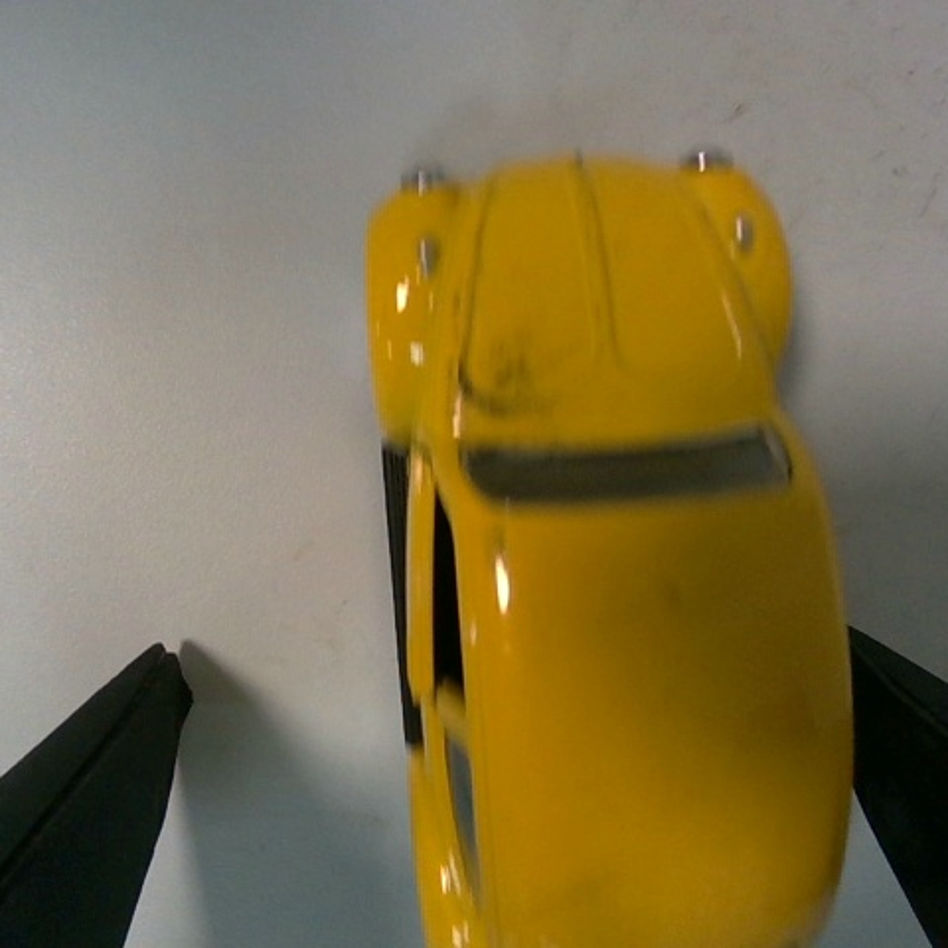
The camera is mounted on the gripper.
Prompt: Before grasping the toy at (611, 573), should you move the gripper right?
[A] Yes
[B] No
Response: [A] Yes

